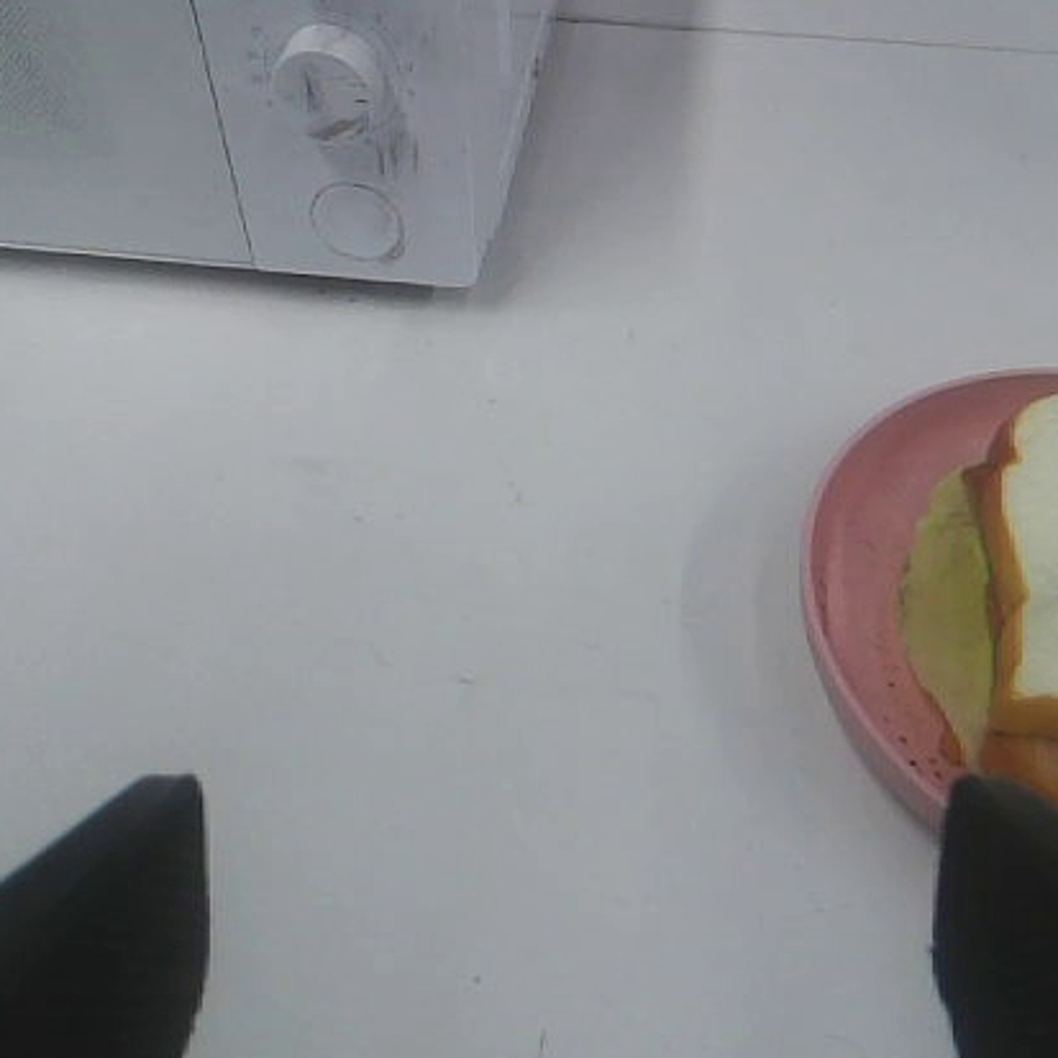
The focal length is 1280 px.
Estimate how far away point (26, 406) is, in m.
0.50
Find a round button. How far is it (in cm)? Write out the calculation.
Pixel: (354, 219)
Endpoints: (312, 215), (401, 228)
Apparent size = √((401 − 312)² + (228 − 215)²) = 90 px
Real size ≈ 3.5 cm
Depth = focal length × real size / apparent size = 1280 × 3.5 / 90 = 49.8 cm
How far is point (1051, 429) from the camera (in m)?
0.43
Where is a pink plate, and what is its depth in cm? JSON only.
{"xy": [872, 495], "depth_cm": 45.2}
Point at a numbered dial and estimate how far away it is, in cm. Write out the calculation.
Pixel: (331, 70)
Endpoints: (299, 108), (375, 47)
Apparent size = √((375 − 299)² + (108 − 47)²) = 97 px
Real size ≈ 3.3 cm
Depth = focal length × real size / apparent size = 1280 × 3.3 / 97 = 43.5 cm
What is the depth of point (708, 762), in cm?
40.5
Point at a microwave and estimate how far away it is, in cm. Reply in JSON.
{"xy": [275, 121], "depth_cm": 47.1}
